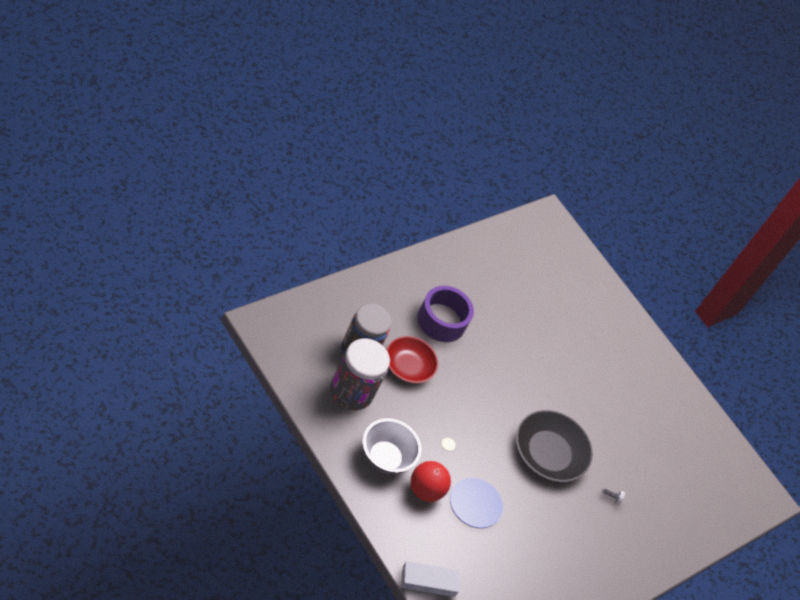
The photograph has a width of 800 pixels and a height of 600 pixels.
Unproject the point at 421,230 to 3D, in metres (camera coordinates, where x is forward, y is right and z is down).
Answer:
(3.795, 0.059, -0.190)

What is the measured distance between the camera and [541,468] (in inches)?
95.63

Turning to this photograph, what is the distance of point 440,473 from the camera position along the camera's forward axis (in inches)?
90.43

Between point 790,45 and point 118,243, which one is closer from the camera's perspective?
point 118,243

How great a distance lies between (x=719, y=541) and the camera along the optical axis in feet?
8.058

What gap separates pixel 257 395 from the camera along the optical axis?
10.948ft

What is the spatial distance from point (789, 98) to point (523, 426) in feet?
8.387

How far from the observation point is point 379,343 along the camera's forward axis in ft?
7.890

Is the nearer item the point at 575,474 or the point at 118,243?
the point at 575,474

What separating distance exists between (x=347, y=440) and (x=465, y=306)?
1.202 ft

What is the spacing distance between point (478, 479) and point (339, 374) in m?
0.301

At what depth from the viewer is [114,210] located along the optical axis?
3536mm

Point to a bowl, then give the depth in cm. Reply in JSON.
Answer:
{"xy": [391, 446], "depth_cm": 237.1}

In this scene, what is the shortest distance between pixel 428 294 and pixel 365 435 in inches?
13.16

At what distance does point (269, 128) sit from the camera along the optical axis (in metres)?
3.854

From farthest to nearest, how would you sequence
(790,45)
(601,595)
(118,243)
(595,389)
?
1. (790,45)
2. (118,243)
3. (595,389)
4. (601,595)

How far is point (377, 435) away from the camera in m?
2.363

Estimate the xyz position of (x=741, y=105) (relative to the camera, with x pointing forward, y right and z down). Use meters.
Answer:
(4.504, 1.108, -0.631)
